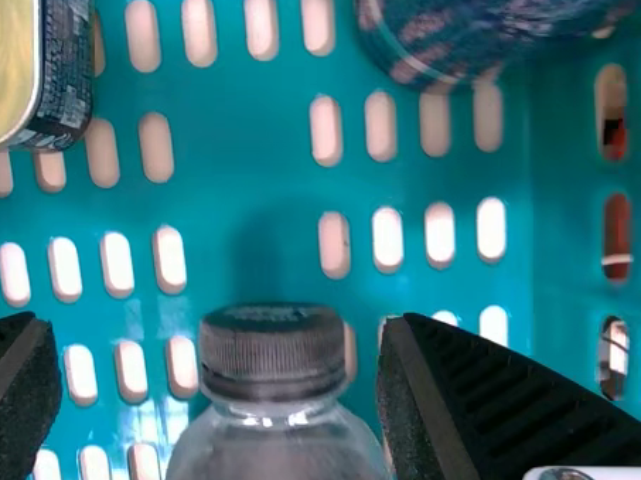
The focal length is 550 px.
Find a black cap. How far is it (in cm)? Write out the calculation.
Pixel: (263, 351)
Edge pixels: (200, 352), (343, 352)
Apparent size = 343 - 200 = 143 px
True size ~ 3.7 cm
Depth = focal length * true size / apparent size = 550 * 3.7 / 143 = 14.2 cm
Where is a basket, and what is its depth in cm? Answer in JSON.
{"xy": [232, 174], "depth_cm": 18.1}
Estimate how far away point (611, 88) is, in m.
0.146
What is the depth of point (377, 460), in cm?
14.9
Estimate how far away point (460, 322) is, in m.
0.191
